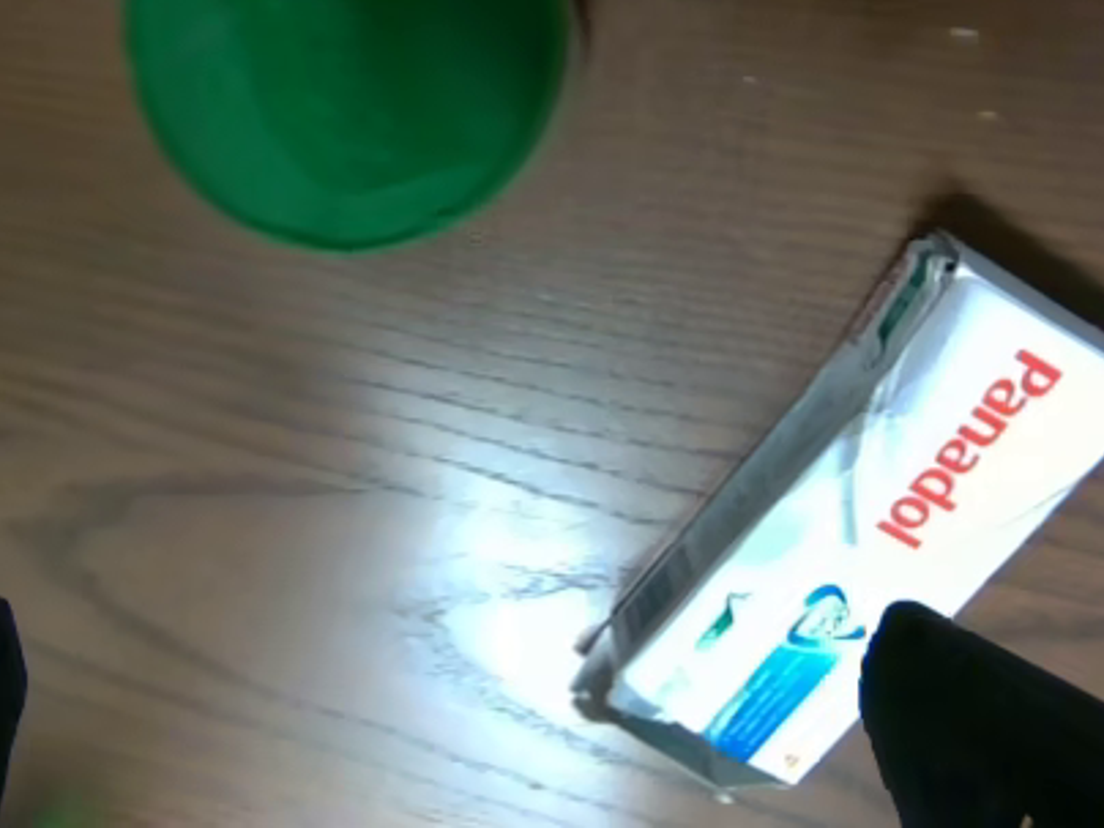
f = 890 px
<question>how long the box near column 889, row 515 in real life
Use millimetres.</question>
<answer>130</answer>
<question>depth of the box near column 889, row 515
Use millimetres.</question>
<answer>184</answer>
